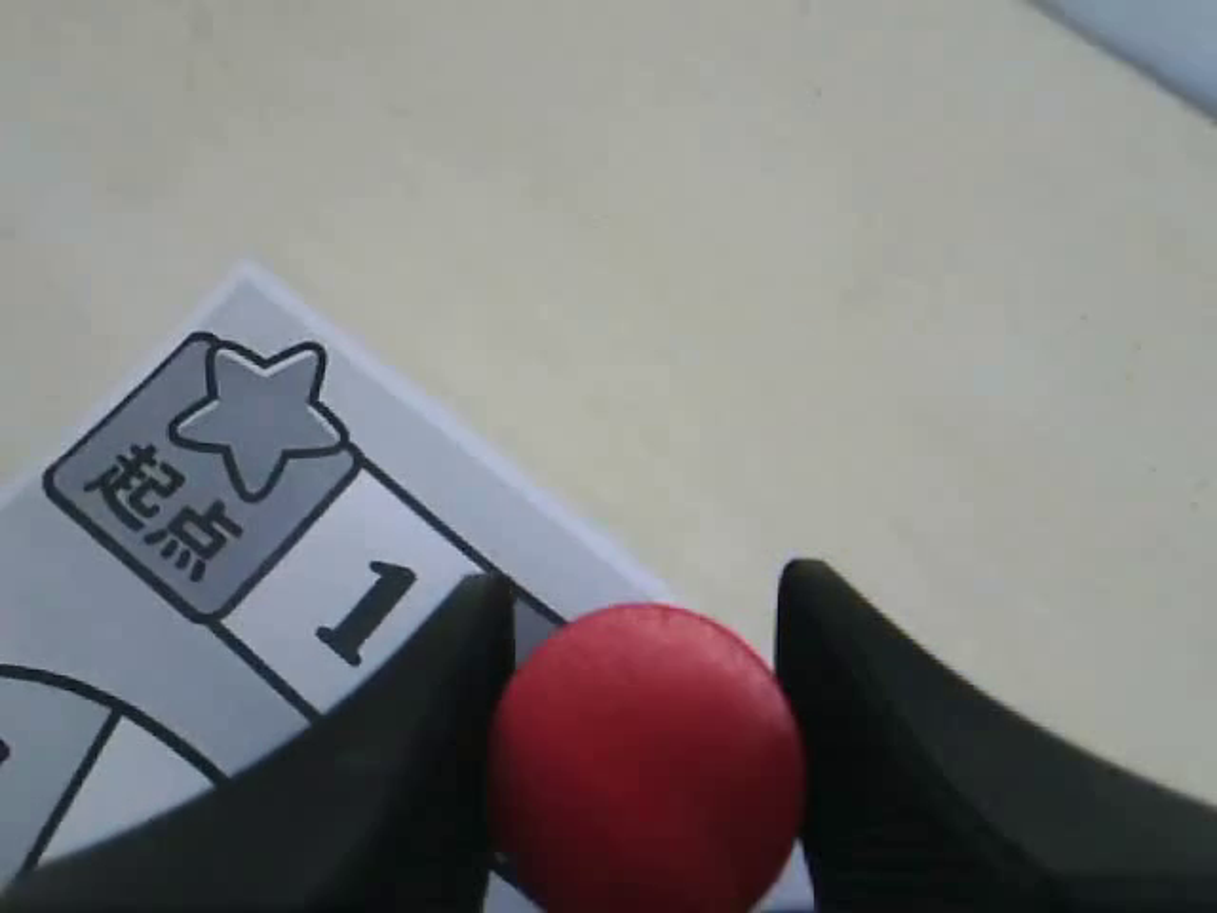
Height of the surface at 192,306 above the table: 0 centimetres.
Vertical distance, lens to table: 21 centimetres.
